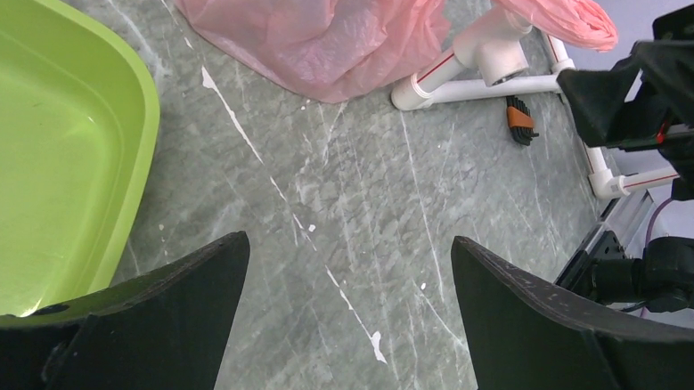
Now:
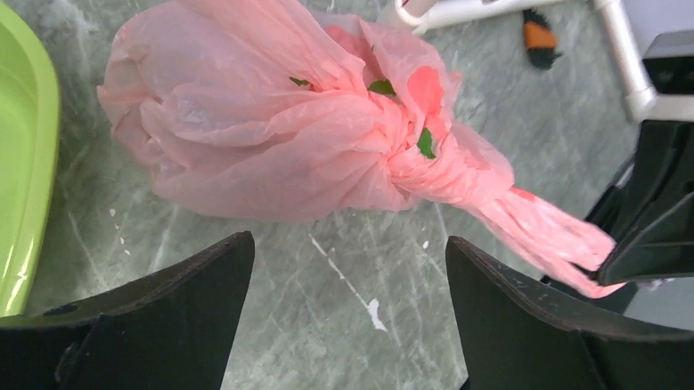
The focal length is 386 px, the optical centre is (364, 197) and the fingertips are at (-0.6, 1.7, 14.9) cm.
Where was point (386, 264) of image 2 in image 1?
[389, 299]
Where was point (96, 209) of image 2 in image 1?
[148, 223]
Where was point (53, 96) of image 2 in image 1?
[156, 121]
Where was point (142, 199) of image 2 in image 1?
[187, 218]
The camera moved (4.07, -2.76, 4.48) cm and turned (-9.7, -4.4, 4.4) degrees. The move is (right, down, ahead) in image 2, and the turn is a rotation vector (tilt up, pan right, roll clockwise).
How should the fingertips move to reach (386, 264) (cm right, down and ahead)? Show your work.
In image 1: (389, 299)
Lens distortion: small
Corrected for the turn = (389, 299) rotated by (9.7, 4.4, -4.4) degrees = (423, 229)
Shift in x = 423 - 386 = 37 px
Pixels from centre = 423 - 364 = 59 px
Depth = (focal length * move right - pixels from centre * move ahead) / shift = (386 * 4.07 - 59 * 4.48) / 37 = (1571.02 - 264.32) / 37 = 1306.7 / 37 = 35.3 cm
Right of the camera = (x - centre x) * depth / focal length = (386 - 364) * 35.3 / 386 = 2.0 cm
Down from the camera = (y - centre y) * depth / focal length = (264 - 197) * 35.3 / 386 = 6.1 cm
Offset = (right, down, depth) - fingertips = (2.0, 6.1, 35.3) - (-0.6, 1.7, 14.9) = (2.6, 4.4, 20.4) cm
Between the fingers? no
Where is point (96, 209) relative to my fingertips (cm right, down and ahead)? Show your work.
In image 1: (148, 223)
Lens distortion: small
Corrected for the turn = (148, 223) rotated by (9.7, 4.4, -4.4) degrees = (186, 173)
Shift in x = 186 - 96 = 90 px
Pixels from centre = 186 - 364 = -178 px
Depth = (focal length * move right - pixels from centre * move ahead) / shift = (386 * 4.07 - (-178) * 4.48) / 90 = (1571.02 - (-797.44)) / 90 = 2368.46 / 90 = 26.3 cm
Right of the camera ~ -18.5 cm
Down from the camera ~ 0.8 cm
Offset = (right, down, depth) - fingertips = (-18.5, 0.8, 26.3) - (-0.6, 1.7, 14.9) = (-17.9, -0.9, 11.4) cm
Between the fingers? no
